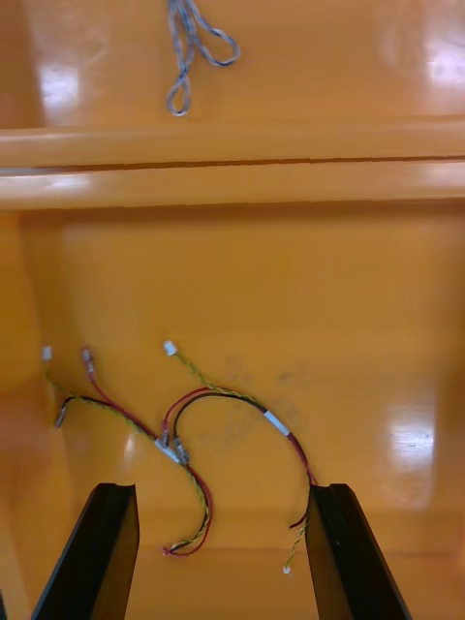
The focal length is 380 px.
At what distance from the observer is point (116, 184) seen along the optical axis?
0.528 ft

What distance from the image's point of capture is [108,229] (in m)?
0.231

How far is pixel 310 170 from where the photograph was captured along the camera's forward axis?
15.6 cm

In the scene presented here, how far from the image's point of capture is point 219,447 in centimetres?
27.4

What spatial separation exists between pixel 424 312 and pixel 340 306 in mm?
53

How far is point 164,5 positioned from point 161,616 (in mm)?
379

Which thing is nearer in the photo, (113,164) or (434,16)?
(113,164)

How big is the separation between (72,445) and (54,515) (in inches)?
2.06

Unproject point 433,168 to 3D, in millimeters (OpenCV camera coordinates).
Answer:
(85, -57, 154)

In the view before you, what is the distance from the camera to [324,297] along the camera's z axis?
0.781 ft

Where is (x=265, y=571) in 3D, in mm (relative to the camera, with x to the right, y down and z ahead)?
(32, 201, 291)

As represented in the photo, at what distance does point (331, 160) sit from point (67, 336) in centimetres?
19.5

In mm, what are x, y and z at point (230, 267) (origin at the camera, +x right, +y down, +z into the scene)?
(4, -26, 235)

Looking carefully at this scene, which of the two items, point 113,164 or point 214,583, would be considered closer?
point 113,164

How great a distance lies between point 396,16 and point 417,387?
0.213m

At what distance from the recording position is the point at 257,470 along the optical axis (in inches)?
10.99

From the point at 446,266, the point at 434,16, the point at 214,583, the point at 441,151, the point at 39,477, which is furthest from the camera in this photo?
the point at 214,583

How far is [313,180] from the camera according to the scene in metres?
0.157

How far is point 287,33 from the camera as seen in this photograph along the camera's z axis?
195 mm

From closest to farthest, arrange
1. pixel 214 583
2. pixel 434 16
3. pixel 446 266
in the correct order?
1. pixel 434 16
2. pixel 446 266
3. pixel 214 583

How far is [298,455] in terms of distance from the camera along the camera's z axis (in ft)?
0.898

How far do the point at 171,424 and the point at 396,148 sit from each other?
8.47 inches

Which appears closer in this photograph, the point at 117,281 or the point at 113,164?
the point at 113,164
